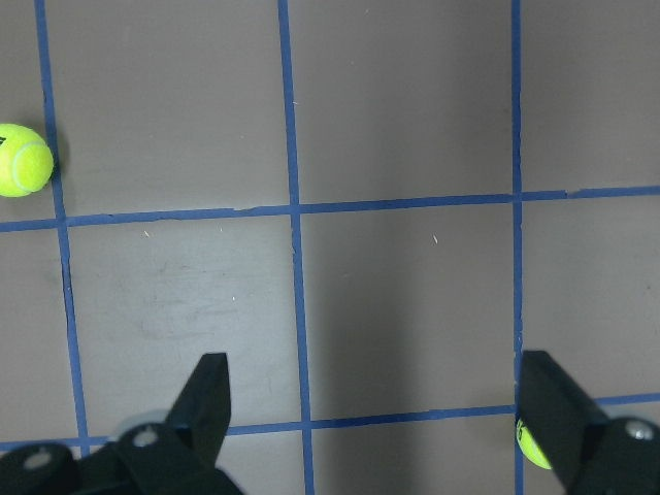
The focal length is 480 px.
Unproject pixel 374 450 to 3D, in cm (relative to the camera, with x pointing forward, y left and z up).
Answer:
(53.8, -4.1, -22.8)

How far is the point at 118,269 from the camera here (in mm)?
499

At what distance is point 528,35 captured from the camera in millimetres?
503

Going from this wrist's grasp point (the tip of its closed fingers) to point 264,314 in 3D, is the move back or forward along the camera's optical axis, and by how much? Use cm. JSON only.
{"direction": "forward", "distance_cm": 35.5}

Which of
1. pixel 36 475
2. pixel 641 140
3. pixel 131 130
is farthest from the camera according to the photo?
pixel 641 140

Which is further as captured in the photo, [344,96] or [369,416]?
[369,416]

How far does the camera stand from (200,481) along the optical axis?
0.079 metres

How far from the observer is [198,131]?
490mm

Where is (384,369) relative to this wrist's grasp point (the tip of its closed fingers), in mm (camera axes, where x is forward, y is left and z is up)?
(370, -39, -98)

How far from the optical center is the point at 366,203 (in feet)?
1.671

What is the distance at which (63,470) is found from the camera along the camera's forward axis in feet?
0.301

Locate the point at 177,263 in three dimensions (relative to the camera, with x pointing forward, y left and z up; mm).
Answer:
(503, 167, -19)

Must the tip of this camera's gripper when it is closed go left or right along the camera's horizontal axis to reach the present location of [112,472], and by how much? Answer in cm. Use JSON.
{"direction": "left", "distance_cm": 5.5}

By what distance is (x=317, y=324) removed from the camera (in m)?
0.519

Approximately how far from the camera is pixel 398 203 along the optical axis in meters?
0.511

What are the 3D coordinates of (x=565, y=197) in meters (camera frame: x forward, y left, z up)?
(0.523, -0.246, 0.052)

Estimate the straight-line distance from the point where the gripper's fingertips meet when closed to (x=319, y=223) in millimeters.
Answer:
356

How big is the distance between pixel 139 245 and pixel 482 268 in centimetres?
36.3

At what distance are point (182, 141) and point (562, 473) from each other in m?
0.460

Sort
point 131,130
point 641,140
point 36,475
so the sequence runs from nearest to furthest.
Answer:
point 36,475 < point 131,130 < point 641,140

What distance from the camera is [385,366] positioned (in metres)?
0.528

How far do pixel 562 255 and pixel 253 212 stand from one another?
339 mm

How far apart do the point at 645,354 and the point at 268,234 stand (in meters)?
0.445

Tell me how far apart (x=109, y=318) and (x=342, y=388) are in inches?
10.15

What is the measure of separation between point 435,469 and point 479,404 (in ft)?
0.292
